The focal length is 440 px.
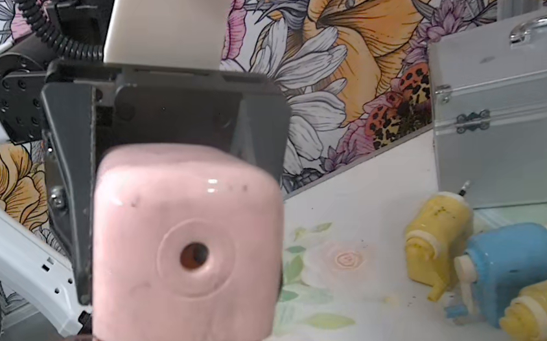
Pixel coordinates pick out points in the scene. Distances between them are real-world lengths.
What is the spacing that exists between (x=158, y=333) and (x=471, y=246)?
446mm

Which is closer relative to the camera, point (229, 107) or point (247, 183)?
point (247, 183)

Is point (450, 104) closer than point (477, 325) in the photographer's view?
No

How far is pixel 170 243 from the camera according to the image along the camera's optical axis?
0.111 metres

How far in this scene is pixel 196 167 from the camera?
0.119m

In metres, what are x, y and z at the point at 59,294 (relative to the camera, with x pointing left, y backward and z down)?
(0.211, -0.390, 0.115)

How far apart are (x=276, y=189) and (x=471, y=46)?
593 mm

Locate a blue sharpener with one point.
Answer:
[514, 257]

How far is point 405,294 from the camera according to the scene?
56.4 cm

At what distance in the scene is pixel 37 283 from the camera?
38.0 cm

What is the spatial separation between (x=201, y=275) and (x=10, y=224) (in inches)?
14.69

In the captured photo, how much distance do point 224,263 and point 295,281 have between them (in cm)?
51.1

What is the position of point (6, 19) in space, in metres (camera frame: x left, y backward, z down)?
(0.371, -0.565, -0.204)

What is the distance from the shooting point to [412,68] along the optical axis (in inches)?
34.09

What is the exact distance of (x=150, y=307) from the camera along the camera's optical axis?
0.111 metres

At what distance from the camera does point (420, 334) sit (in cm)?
51.4

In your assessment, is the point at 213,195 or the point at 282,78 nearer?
the point at 213,195

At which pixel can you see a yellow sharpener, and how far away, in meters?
(436, 237), 0.519 meters

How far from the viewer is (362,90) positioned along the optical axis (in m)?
0.843
